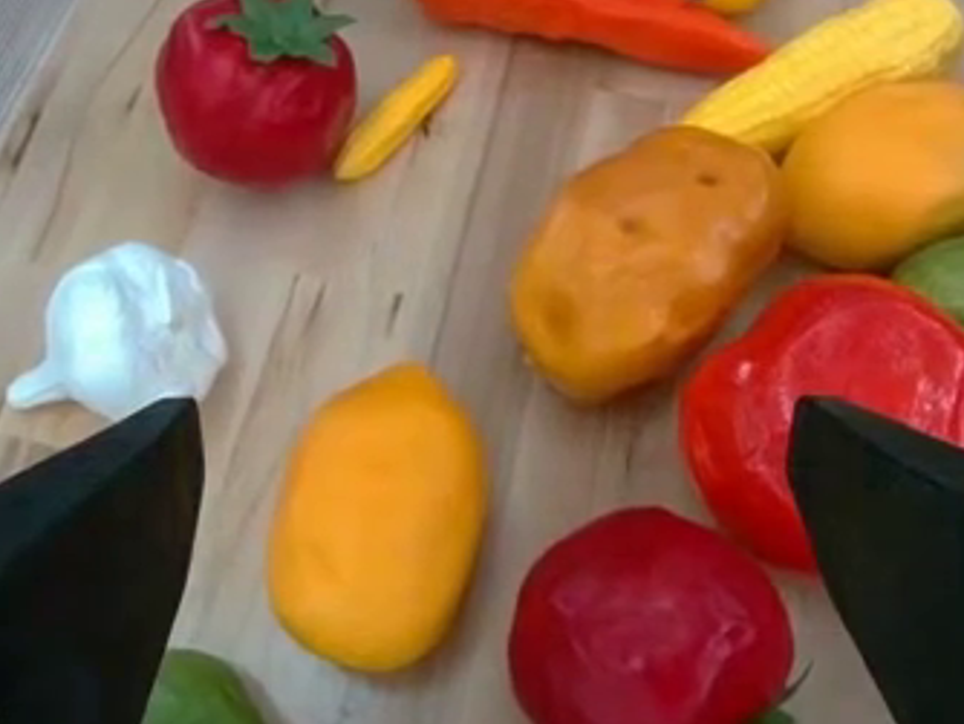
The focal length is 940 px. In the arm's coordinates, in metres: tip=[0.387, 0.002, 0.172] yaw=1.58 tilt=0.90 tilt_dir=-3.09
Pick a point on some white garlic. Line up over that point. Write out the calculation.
White garlic: at (134, 350)
Going straight down, the gripper lands at: (486, 682)
Gap right in the picture ≈ -0.096 m
Gap up in the picture ≈ 0.083 m
Picture right, in the arm's axes = (cos(yaw), sin(yaw)) = (cos(1.58), sin(1.58)) = (-0.009, 1.000)
Picture up, in the arm's axes = (-sin(yaw), cos(yaw)) = (-1.000, -0.009)
Move = gap right × picture right + gap up × picture up = -0.096 × (-0.009, 1.000) + 0.083 × (-1.000, -0.009) = (-0.082, -0.097) m
Target = tip + move = (0.387, 0.002) + (-0.082, -0.097) = (0.305, -0.095) m
Distance to move = √((-0.082)² + (-0.097)²) = 0.127 m
Lined up before the move (within 0.02 m)? 0.127 ≥ 0.02, so no
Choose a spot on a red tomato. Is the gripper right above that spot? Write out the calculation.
Red tomato: at (647, 624)
Going straight down, the gripper lands at: (486, 682)
Gap right in the picture ≈ 0.036 m
Gap up in the picture ≈ 0.003 m
Picture right, in the arm's axes = (cos(yaw), sin(yaw)) = (cos(1.58), sin(1.58)) = (-0.009, 1.000)
Picture up, in the arm's axes = (-sin(yaw), cos(yaw)) = (-1.000, -0.009)
Move = gap right × picture right + gap up × picture up = 0.036 × (-0.009, 1.000) + 0.003 × (-1.000, -0.009) = (-0.003, 0.036) m
Target = tip + move = (0.387, 0.002) + (-0.003, 0.036) = (0.384, 0.038) m
Distance to move = √((-0.003)² + 0.036²) = 0.036 m
Lined up (within 0.02 m)? 0.036 ≥ 0.02, so no
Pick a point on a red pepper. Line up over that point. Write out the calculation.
Red pepper: at (847, 341)
Going straight down, the gripper lands at: (486, 682)
Gap right in the picture ≈ 0.094 m
Gap up in the picture ≈ 0.069 m
Picture right, in the arm's axes = (cos(yaw), sin(yaw)) = (cos(1.58), sin(1.58)) = (-0.009, 1.000)
Picture up, in the arm's axes = (-sin(yaw), cos(yaw)) = (-1.000, -0.009)
Move = gap right × picture right + gap up × picture up = 0.094 × (-0.009, 1.000) + 0.069 × (-1.000, -0.009) = (-0.070, 0.093) m
Target = tip + move = (0.387, 0.002) + (-0.070, 0.093) = (0.317, 0.095) m
Distance to move = √((-0.070)² + 0.093²) = 0.116 m
Lined up before the move (within 0.02 m)? 0.116 ≥ 0.02, so no
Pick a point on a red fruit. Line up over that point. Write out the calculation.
Red fruit: at (258, 67)
Going straight down, the gripper lands at: (486, 682)
Gap right in the picture ≈ -0.064 m
Gap up in the picture ≈ 0.172 m
Picture right, in the arm's axes = (cos(yaw), sin(yaw)) = (cos(1.58), sin(1.58)) = (-0.009, 1.000)
Picture up, in the arm's axes = (-sin(yaw), cos(yaw)) = (-1.000, -0.009)
Move = gap right × picture right + gap up × picture up = -0.064 × (-0.009, 1.000) + 0.172 × (-1.000, -0.009) = (-0.171, -0.066) m
Target = tip + move = (0.387, 0.002) + (-0.171, -0.066) = (0.216, -0.064) m
Distance to move = √((-0.171)² + (-0.066)²) = 0.183 m
Lined up before the move (within 0.02 m)? 0.183 ≥ 0.02, so no
